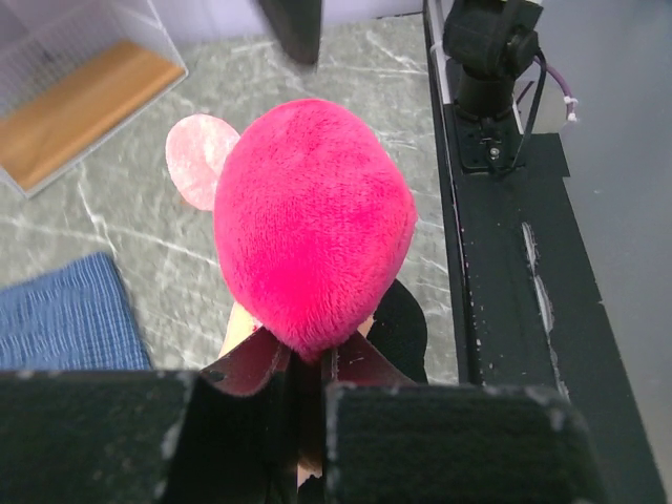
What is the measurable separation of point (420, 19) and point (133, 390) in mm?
725

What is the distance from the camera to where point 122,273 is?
473 mm

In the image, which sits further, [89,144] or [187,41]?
[187,41]

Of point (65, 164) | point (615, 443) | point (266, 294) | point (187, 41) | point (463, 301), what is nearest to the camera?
point (266, 294)

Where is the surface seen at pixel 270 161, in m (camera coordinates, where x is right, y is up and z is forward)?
(-0.016, 0.024, 0.104)

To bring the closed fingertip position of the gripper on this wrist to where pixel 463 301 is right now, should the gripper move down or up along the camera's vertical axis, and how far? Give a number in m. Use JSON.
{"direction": "down", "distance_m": 0.028}

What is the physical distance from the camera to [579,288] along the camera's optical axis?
1.245 feet

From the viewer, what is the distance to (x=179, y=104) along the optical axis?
61.8 cm

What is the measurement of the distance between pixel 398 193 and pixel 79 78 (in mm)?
774

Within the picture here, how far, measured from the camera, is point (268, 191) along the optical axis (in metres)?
0.10

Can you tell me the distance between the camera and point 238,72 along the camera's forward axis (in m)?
0.63

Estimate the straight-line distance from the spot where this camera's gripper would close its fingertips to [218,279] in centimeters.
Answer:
32.3

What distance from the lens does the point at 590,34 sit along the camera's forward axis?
1.810 ft

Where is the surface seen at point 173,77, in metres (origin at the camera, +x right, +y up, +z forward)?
(-0.252, 0.278, 0.639)

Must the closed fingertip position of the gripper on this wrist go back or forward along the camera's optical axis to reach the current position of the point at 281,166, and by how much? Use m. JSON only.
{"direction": "back", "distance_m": 0.047}

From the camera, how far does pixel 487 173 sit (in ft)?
1.51

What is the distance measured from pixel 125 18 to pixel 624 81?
0.73m

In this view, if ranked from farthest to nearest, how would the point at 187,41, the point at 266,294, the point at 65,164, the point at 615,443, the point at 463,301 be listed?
the point at 187,41, the point at 65,164, the point at 463,301, the point at 615,443, the point at 266,294

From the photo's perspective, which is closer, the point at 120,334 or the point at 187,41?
the point at 120,334

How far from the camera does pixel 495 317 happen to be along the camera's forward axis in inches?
14.99

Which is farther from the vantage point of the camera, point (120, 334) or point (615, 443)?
point (120, 334)

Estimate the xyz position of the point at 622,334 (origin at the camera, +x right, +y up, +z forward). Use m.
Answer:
(0.250, -0.069, 0.354)

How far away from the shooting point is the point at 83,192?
1.813 feet

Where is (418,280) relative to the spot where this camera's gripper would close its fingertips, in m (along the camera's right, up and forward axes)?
(0.090, -0.009, 0.264)

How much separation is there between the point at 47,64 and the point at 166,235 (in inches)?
19.11

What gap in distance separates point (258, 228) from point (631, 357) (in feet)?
1.24

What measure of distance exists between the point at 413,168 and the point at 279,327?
424mm
